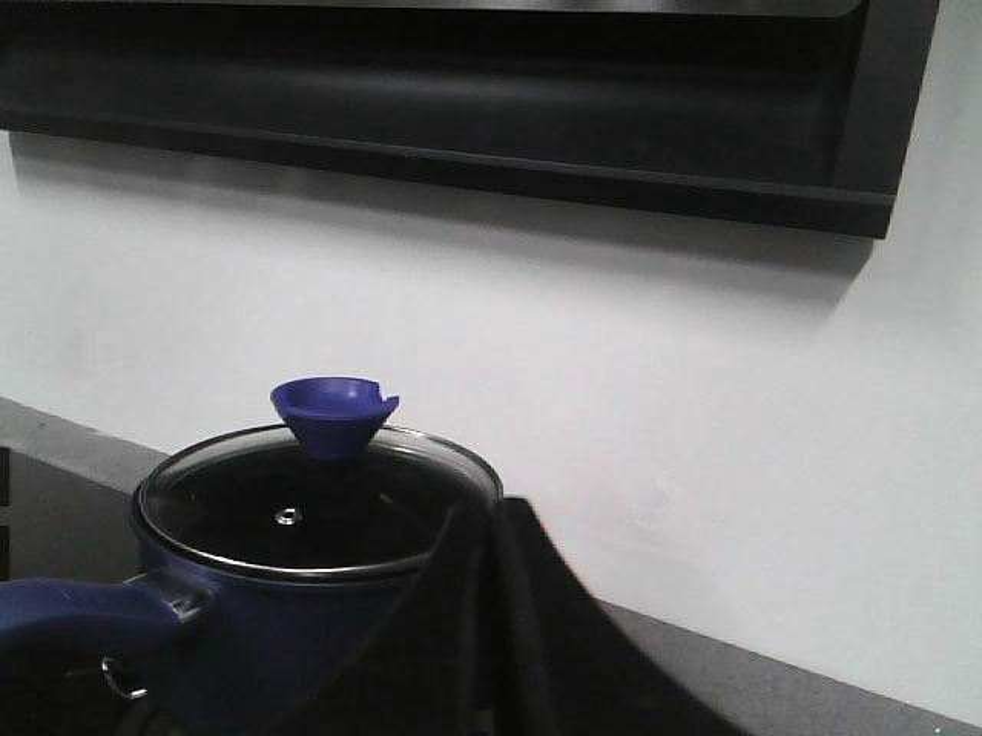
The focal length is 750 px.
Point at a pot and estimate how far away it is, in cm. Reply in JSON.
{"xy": [281, 552], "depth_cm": 30.5}
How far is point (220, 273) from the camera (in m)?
0.725
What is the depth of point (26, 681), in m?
0.422
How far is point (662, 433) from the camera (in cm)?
57.1
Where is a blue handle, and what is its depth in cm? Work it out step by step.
Pixel: (128, 620)
Endpoints: (103, 584), (106, 654)
Size in the image = sqrt((106 - 103)^2 + (654 - 584)^2) = 70 px
Actual size: about 2.4 cm
Distance from the camera = focal length * actual size / size in the image = 750 * 2.4 / 70 = 25.7 cm
